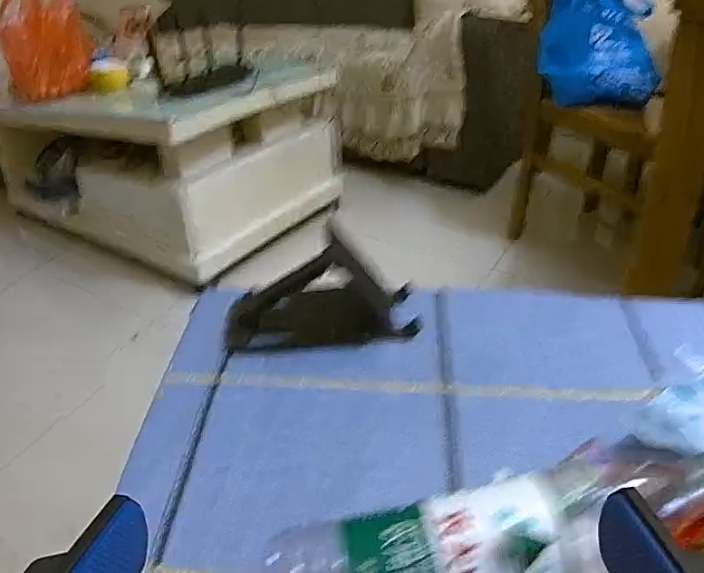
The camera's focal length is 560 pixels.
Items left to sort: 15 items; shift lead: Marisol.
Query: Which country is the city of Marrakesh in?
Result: Marrakesh is in Morocco.
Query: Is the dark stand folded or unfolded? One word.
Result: Unfolded
Query: The black phone stand @ (312, 316) — depth?
Result: 45.4 centimeters.
Query: What's the range from the camera to the surface at (130, 375)?
Result: 111.8 centimeters.
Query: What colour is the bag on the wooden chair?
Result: The bag on the chair is blue.
Query: Estimate how far from the lens the blue tablecloth @ (294, 442) is.
Result: 35.2 centimeters.
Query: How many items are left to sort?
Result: 15 items
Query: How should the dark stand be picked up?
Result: Grip it firmly by its angled arm and lift it straight up without dragging the cloth.
